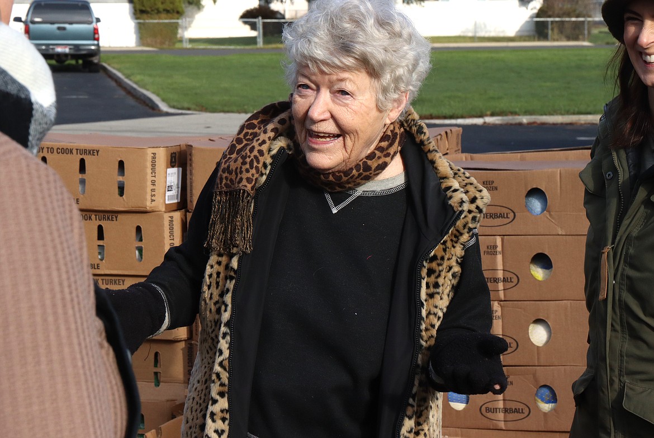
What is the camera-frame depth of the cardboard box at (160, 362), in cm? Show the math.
Opposite edges: (132, 357), (195, 357)
Real size across the line of sight ≈ 28.8 cm
Size in the image = 195 - 132 = 63 px
Focal length ≈ 780 px
Depth = focal length · real size / size in the image = 780 · 28.8 / 63 = 356.6 cm
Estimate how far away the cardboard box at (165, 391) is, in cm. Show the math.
Opposite edges: (138, 391), (187, 392)
Real size across the line of sight ≈ 22.1 cm
Size in the image = √((187 - 138)² + (392 - 391)²) = 49 px
Depth = focal length · real size / size in the image = 780 · 22.1 / 49 = 351.8 cm
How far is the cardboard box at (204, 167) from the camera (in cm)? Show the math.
Opposite edges: (228, 137), (188, 210)
Real size across the line of sight ≈ 35.5 cm
Size in the image = √((228 - 188)² + (210 - 137)²) = 83 px
Depth = focal length · real size / size in the image = 780 · 35.5 / 83 = 333.6 cm
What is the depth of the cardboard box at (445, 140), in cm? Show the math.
Opposite edges: (428, 131), (462, 131)
Real size across the line of sight ≈ 17.2 cm
Size in the image = 462 - 428 = 34 px
Depth = focal length · real size / size in the image = 780 · 17.2 / 34 = 394.6 cm
